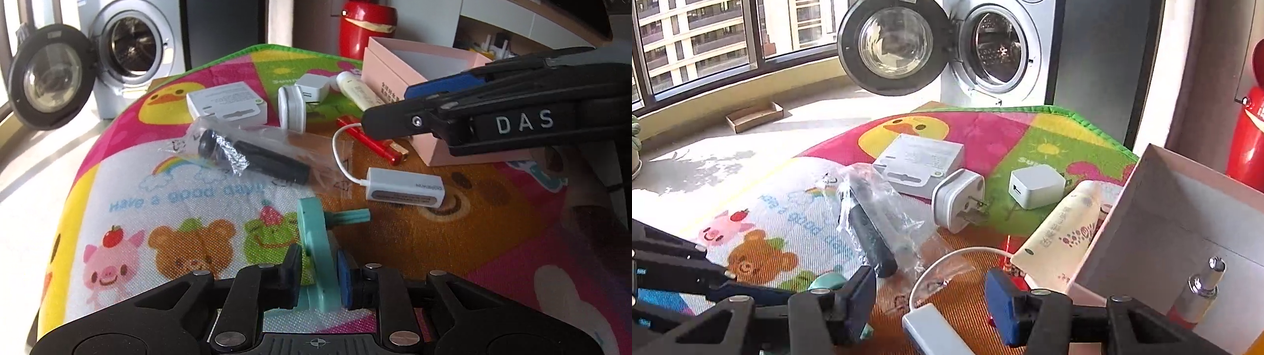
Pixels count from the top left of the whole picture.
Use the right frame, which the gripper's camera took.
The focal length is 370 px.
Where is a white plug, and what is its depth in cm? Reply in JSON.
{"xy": [957, 200], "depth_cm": 26.6}
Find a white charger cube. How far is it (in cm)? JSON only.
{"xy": [1036, 186], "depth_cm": 30.6}
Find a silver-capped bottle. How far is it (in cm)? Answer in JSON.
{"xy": [1196, 292], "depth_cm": 15.5}
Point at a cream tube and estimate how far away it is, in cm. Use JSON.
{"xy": [1063, 234], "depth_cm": 24.6}
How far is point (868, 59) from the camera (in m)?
1.535
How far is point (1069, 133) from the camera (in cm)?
42.9
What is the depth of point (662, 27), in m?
1.447
